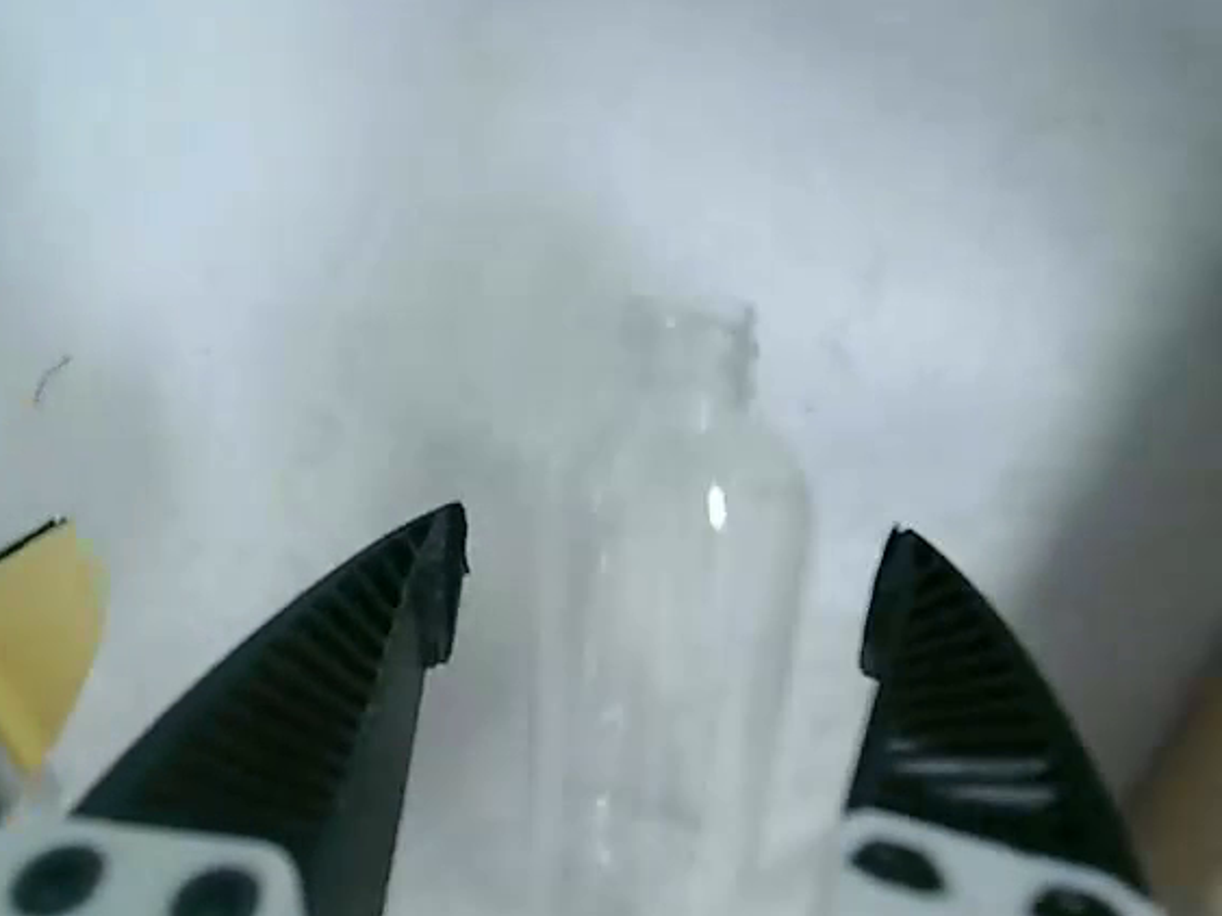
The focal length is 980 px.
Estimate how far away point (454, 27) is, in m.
0.255
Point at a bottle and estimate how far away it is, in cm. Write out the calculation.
Position in the image: (660, 693)
Opposite edges: (549, 616), (790, 648)
Span in the image = sqrt((790 - 549)**2 + (648 - 616)**2) = 243 px
Real span ~ 5.0 cm
Depth = focal length * real span / span in the image = 980 * 5.0 / 243 = 20.2 cm
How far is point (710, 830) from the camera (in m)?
0.193
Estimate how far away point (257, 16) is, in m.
0.272
